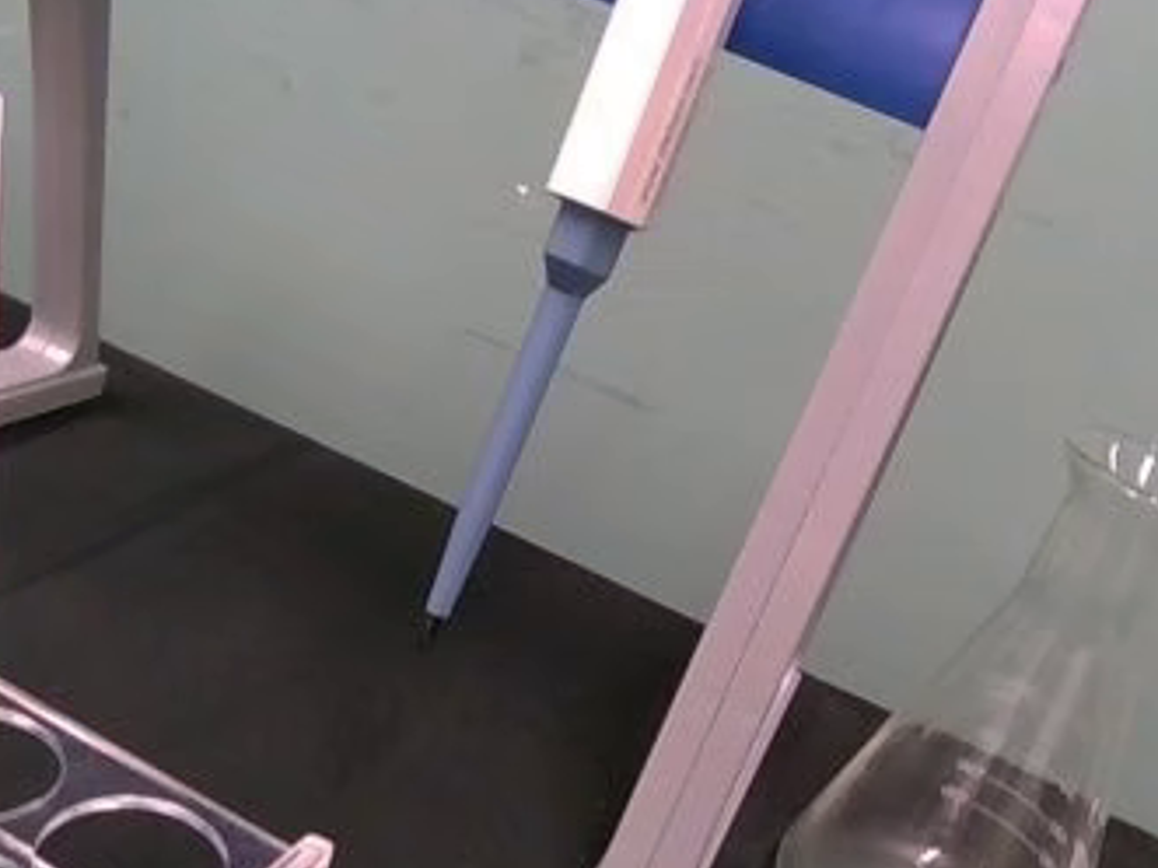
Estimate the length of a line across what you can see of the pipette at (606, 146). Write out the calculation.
Real size ≈ 2.3 cm
Edges: (569, 131), (667, 171)
Apparent size = √((667 − 569)² + (171 − 131)²) = 106 px
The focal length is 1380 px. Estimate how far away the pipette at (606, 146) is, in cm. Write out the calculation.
Depth = focal length × real size / apparent size = 1380 × 2.3 / 106 = 29.9 cm
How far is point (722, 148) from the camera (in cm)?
71.1
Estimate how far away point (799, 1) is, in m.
0.311
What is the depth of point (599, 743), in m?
0.419
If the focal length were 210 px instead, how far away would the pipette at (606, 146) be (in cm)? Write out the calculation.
Depth = focal length × real size / apparent size = 210 × 2.3 / 106 = 4.6 cm
